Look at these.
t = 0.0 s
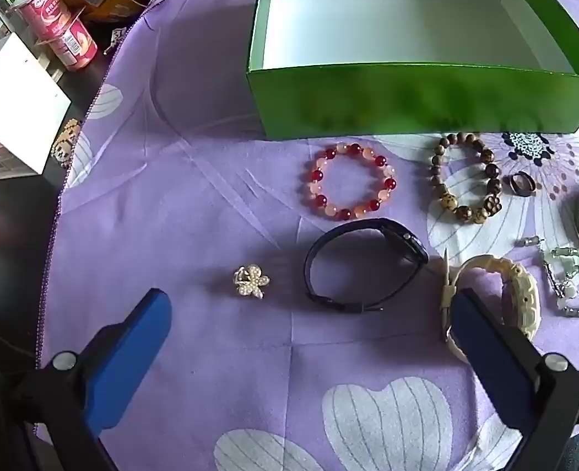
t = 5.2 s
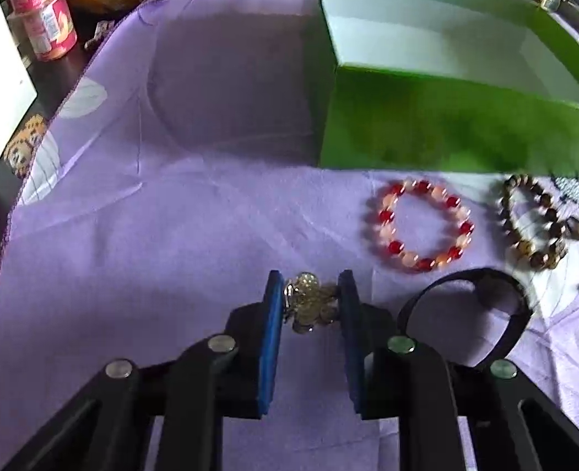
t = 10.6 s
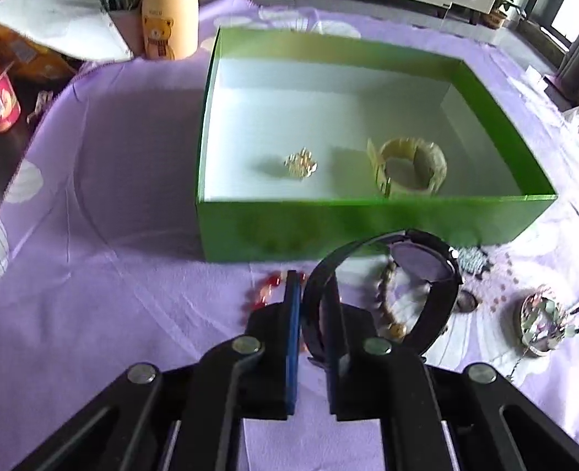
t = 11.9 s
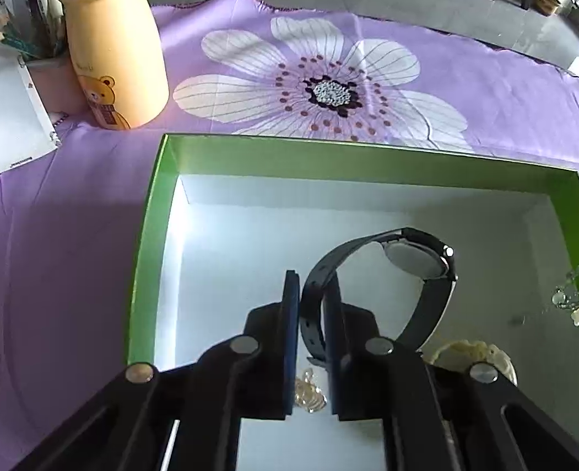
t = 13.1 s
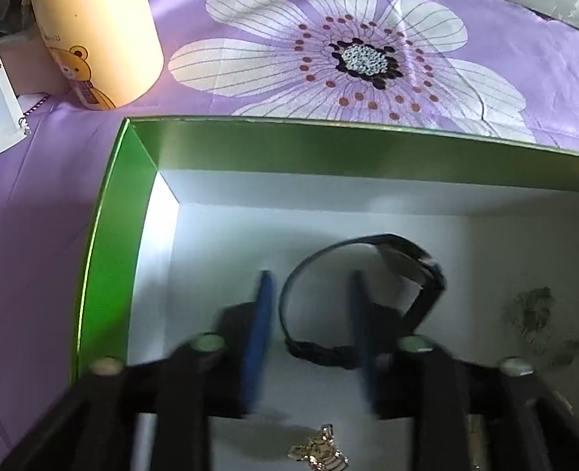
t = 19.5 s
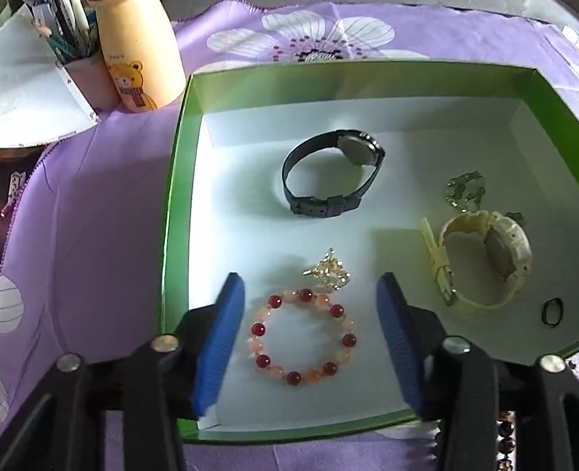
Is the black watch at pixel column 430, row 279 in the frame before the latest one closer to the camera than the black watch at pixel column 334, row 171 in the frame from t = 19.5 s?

Yes.

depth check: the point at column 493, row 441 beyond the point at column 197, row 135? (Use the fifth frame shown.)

No.

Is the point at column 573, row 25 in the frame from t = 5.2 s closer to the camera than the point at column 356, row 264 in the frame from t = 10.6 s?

No.

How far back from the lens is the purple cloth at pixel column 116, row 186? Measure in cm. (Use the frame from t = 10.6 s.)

25.1

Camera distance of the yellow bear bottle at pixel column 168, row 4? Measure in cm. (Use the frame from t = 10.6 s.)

29.2

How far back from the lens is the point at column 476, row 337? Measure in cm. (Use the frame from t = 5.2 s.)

15.2

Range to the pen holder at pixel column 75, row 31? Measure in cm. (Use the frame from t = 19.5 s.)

24.8

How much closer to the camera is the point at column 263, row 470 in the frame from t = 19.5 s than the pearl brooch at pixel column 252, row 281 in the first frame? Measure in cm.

5.0

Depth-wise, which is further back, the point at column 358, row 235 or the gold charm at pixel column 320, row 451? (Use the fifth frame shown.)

point at column 358, row 235

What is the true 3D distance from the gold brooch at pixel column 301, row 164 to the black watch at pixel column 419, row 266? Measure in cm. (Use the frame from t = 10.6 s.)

15.9

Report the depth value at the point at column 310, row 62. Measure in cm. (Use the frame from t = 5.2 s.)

20.5

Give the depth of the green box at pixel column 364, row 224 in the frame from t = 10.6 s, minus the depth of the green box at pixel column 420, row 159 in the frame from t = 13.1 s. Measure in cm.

8.5

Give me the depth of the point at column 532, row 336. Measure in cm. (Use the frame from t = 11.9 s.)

20.1

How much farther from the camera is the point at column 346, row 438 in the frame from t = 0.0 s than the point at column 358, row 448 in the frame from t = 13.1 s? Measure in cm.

4.2

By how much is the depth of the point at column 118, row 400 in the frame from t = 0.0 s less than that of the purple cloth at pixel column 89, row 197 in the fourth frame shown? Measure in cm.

13.7

